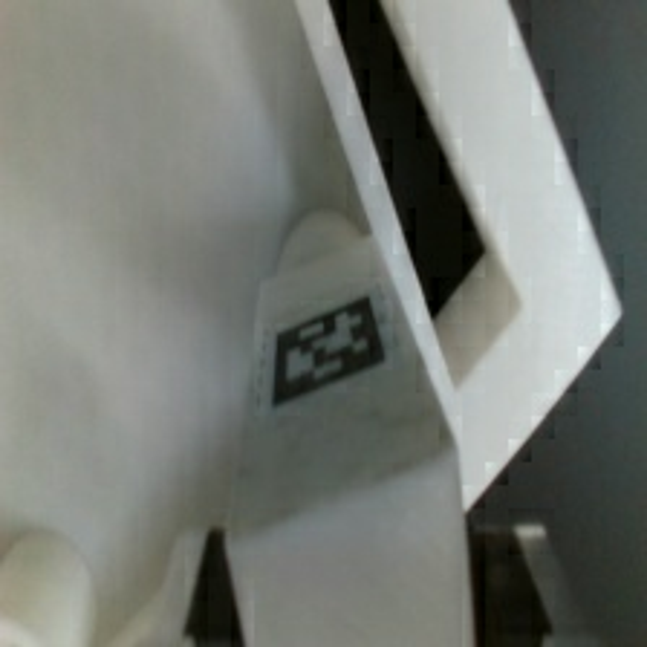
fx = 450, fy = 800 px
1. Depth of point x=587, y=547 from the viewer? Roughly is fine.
17 cm
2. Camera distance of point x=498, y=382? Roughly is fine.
13 cm
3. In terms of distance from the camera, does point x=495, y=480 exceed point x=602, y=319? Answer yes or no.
yes
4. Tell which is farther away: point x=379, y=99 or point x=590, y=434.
point x=590, y=434
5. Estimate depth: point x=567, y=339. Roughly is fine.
12 cm
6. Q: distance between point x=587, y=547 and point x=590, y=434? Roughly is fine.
3 cm
